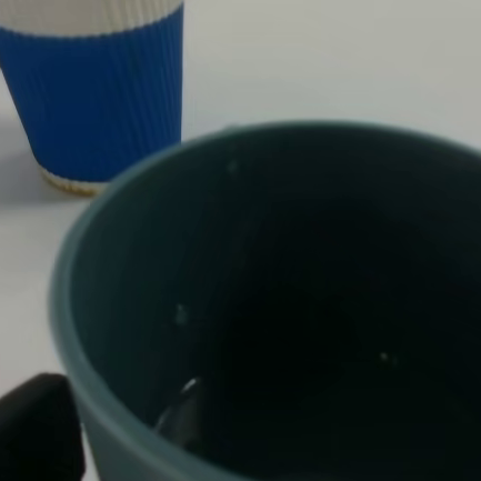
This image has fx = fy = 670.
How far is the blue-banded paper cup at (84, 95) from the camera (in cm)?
26.4
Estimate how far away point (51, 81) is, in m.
0.259
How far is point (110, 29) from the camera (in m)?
0.250
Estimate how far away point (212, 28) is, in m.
0.465
